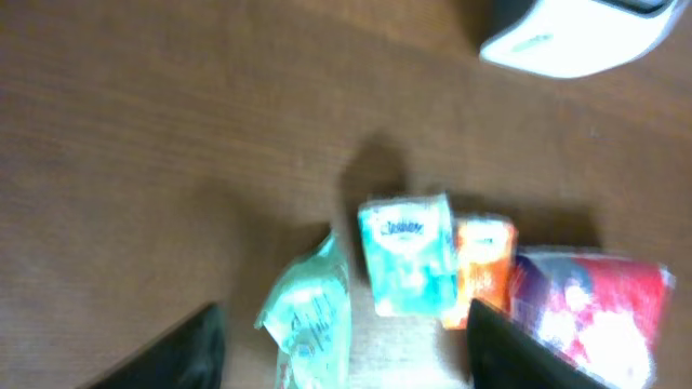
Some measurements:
**State the distance between the gripper fingertips and the pale green packet.
(A) 9.9 centimetres
(B) 5.3 centimetres**
(A) 9.9 centimetres

